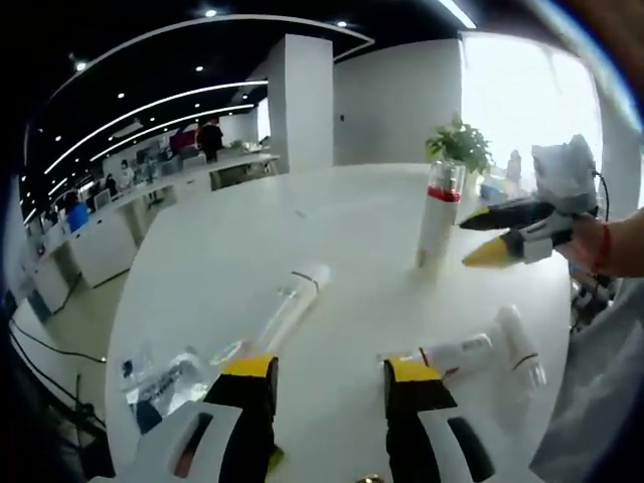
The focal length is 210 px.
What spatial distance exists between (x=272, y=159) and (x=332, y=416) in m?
2.612

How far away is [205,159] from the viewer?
2557mm

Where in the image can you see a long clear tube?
[287,307]

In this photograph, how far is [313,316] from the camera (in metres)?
0.239

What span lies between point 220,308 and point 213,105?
530.0 centimetres

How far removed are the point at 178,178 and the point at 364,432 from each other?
2.520 m

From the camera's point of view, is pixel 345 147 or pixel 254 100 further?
pixel 254 100

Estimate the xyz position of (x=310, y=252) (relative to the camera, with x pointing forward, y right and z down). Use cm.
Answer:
(35.7, -3.6, -1.4)

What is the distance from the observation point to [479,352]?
162mm

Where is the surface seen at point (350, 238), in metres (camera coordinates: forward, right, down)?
(0.391, 0.035, -0.039)

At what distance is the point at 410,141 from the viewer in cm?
208.4

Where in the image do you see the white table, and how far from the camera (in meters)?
(221,262), 0.337 meters

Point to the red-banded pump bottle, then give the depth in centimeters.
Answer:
[436,227], 24.8 centimeters

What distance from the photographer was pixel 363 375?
0.575ft

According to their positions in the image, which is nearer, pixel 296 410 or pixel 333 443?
pixel 333 443

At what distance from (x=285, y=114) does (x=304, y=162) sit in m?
0.680

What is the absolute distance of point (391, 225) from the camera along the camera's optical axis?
1.439 feet

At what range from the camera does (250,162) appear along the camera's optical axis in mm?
2111

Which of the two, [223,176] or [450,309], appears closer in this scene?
[450,309]

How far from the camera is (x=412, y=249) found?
35.9cm
